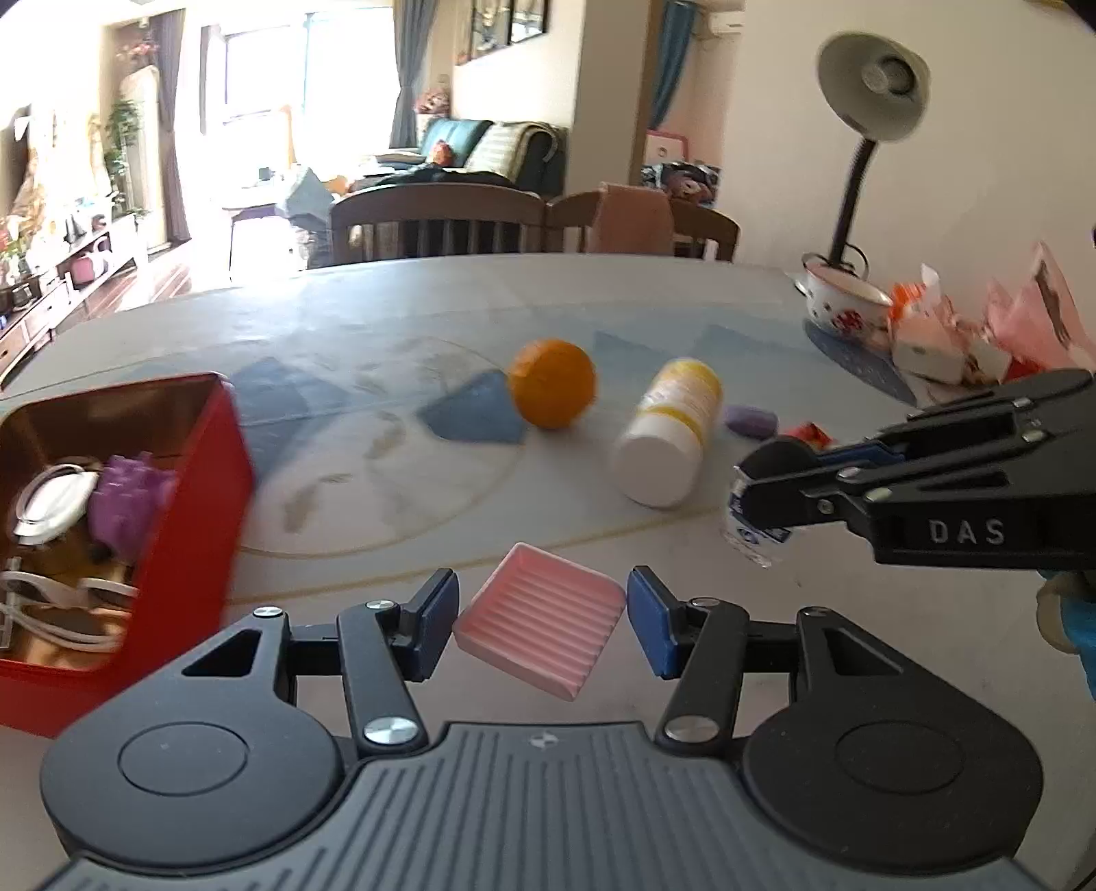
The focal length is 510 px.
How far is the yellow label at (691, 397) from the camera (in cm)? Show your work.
Real size ≈ 4.3 cm
Endpoints: (654, 379), (717, 410)
Apparent size = √((717 − 654)² + (410 − 379)²) = 70 px
Depth = focal length × real size / apparent size = 510 × 4.3 / 70 = 31.3 cm
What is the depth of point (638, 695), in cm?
18.5
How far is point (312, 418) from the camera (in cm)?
31.6
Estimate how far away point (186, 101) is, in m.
2.854
